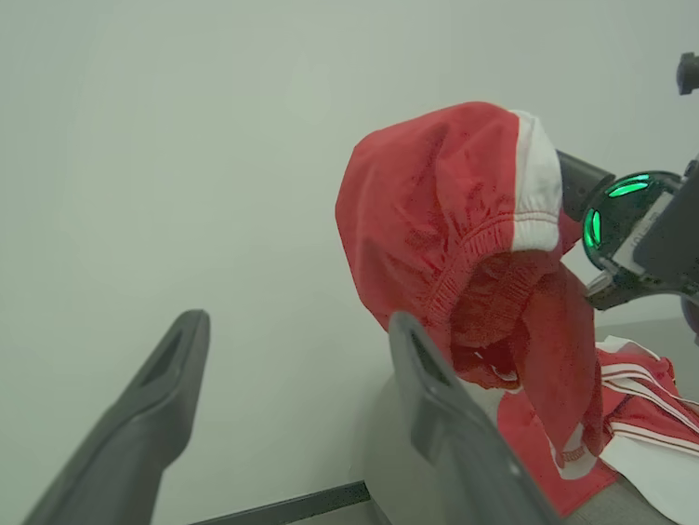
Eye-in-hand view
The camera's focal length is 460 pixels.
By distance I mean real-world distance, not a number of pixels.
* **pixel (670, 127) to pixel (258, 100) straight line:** 0.825m
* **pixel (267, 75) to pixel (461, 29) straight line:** 0.302m
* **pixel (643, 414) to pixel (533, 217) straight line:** 0.414m
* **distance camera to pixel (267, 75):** 0.586m
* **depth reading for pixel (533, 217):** 0.223m
